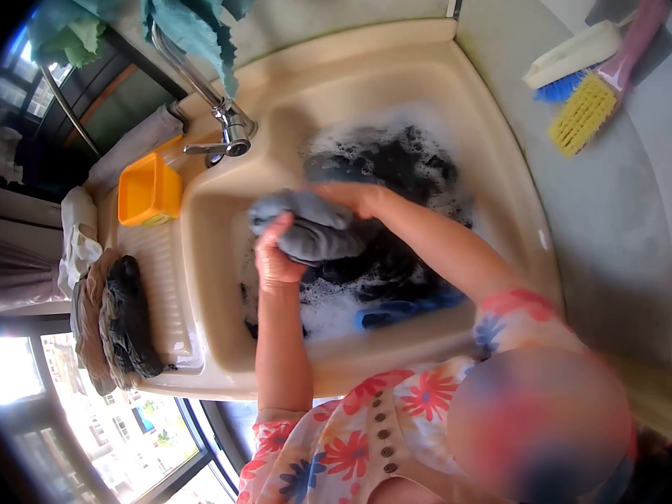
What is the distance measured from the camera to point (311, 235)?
0.318 meters

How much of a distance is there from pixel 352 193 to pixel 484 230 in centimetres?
25.9

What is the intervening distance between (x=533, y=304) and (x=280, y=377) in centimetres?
31.7

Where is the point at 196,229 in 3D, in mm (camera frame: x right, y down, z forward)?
(-256, -38, 426)

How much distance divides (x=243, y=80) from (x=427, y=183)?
16.66 inches

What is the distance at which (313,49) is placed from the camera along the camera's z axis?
388mm

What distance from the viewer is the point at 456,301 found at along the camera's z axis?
447mm

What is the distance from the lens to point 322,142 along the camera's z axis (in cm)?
51.2

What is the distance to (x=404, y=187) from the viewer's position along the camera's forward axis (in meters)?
0.485

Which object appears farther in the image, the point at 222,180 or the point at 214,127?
the point at 214,127

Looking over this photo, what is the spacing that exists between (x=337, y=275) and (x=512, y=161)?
370mm

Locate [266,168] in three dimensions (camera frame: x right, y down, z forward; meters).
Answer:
(-0.119, -0.140, 0.411)

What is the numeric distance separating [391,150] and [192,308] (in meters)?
0.493

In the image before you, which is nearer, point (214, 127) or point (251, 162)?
point (251, 162)

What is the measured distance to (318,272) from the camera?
1.643 ft

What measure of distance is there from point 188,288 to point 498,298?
1.596 feet

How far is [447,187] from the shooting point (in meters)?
0.462

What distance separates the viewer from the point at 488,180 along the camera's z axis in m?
0.371

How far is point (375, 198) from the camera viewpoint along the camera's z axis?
345mm

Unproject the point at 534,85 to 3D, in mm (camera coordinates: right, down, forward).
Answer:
(209, -179, 171)
